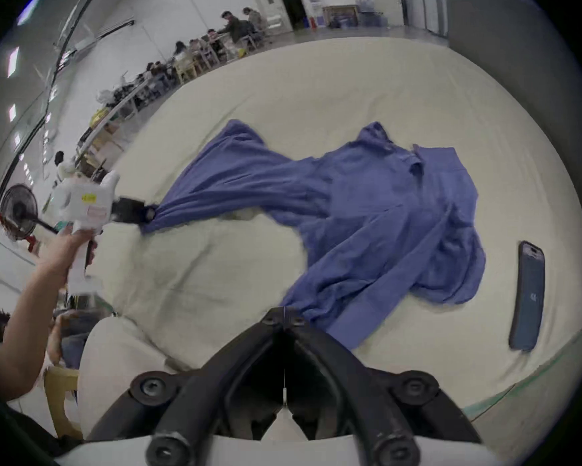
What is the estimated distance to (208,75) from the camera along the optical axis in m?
0.912

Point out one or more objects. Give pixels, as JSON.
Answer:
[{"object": "phone", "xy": [527, 295]}]

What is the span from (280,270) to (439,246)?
20.1 cm

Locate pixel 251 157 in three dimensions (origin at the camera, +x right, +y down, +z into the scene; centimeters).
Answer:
(-7.3, -14.1, 33.0)

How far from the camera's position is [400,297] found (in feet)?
0.584

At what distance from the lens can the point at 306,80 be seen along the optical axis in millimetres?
436

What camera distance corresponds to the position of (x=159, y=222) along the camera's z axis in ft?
1.054

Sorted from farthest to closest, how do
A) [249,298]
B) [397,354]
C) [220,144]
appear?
[220,144] > [249,298] > [397,354]

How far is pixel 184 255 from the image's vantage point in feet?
0.915

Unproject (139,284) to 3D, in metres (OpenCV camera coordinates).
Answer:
(-0.297, 0.105, 0.288)

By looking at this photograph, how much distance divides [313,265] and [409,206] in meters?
0.142

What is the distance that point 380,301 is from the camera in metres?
0.183

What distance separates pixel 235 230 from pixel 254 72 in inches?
29.93

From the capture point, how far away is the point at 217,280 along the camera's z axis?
0.247m

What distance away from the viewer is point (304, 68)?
496 millimetres

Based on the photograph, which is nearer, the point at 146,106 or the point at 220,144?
the point at 220,144

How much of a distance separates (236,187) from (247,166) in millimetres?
53

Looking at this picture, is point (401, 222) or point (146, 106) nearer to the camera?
point (401, 222)
